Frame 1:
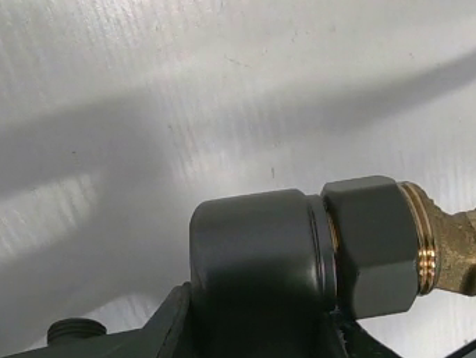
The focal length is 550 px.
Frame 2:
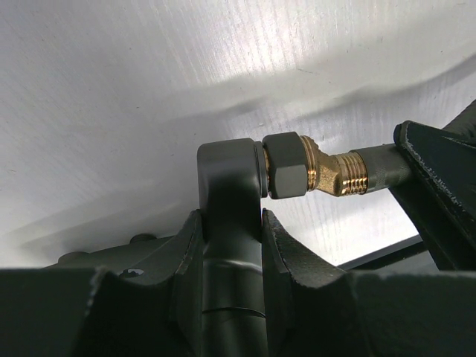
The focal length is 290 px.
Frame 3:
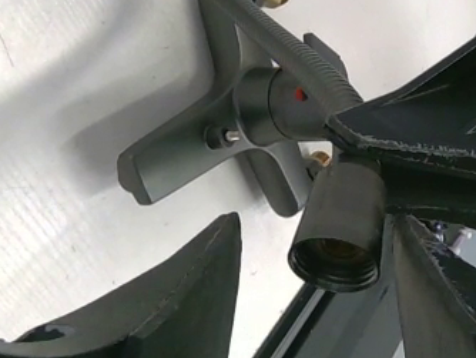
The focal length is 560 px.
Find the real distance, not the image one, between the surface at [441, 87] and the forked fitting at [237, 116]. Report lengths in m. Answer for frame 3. About 0.197 meters
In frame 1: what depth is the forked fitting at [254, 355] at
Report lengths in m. About 0.121 meters
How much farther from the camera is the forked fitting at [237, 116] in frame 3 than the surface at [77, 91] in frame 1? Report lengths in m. 0.175 meters
